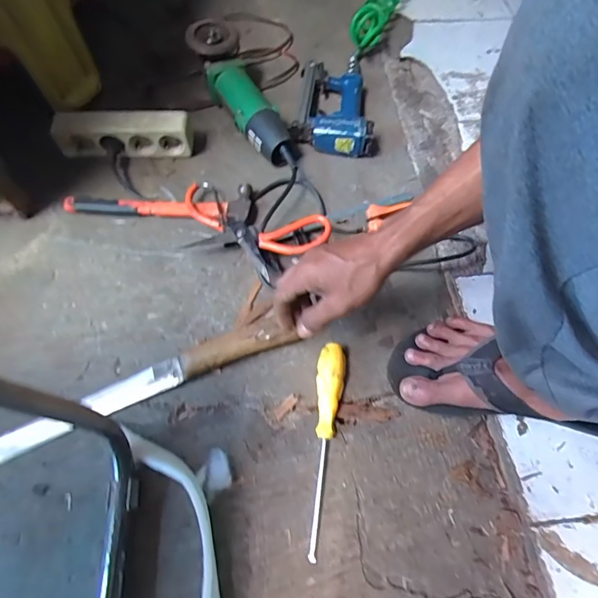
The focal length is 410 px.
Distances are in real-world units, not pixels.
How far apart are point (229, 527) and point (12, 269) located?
1.420ft

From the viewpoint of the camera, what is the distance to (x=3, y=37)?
548 mm

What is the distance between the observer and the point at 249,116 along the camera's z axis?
0.630m

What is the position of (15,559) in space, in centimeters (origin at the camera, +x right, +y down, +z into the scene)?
(-27.6, 25.4, 40.3)

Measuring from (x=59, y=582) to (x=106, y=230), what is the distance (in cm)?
41.6

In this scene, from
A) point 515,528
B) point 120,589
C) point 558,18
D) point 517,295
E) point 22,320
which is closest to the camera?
point 558,18

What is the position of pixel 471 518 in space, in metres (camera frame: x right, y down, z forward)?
(0.184, 0.233, 0.439)

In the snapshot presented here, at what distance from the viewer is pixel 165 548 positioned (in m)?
0.409

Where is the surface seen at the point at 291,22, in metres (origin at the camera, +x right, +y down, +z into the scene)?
(-0.014, -0.544, 0.814)

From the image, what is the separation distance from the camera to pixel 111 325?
521mm

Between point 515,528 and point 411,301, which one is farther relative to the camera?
point 411,301

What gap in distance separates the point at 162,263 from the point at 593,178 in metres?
0.495

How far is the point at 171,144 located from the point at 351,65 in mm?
371

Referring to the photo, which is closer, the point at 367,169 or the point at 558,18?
the point at 558,18

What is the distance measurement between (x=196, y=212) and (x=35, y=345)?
25.8 centimetres

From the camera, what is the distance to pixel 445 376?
1.567ft

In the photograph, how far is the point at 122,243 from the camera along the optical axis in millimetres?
574

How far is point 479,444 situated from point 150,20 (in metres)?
0.978

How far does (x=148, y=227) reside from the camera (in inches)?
23.26

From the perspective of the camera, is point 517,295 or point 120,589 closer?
point 517,295

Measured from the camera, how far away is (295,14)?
824 millimetres

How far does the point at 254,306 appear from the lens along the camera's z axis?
0.542m

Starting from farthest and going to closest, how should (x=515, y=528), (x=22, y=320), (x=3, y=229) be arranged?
1. (x=3, y=229)
2. (x=22, y=320)
3. (x=515, y=528)
